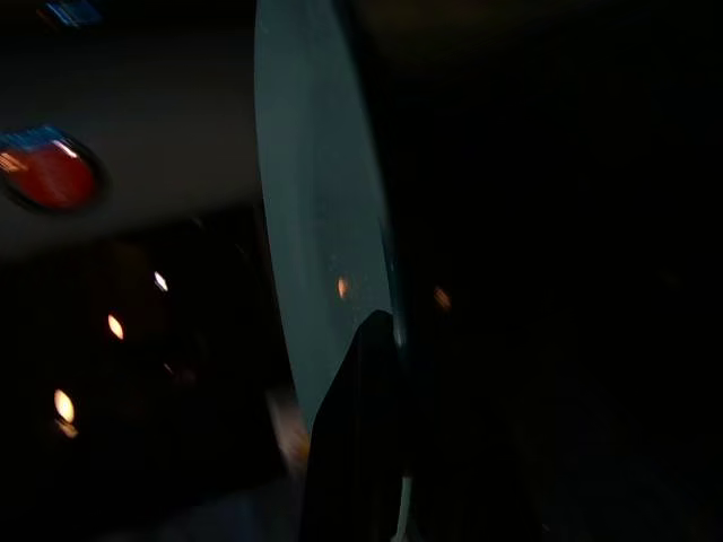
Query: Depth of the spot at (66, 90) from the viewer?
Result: 24.0 cm
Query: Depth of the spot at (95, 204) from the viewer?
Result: 25.9 cm
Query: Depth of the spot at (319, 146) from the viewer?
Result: 17.6 cm
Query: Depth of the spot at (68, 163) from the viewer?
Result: 24.3 cm
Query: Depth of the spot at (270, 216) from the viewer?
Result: 23.6 cm
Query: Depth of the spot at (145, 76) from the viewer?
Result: 25.0 cm
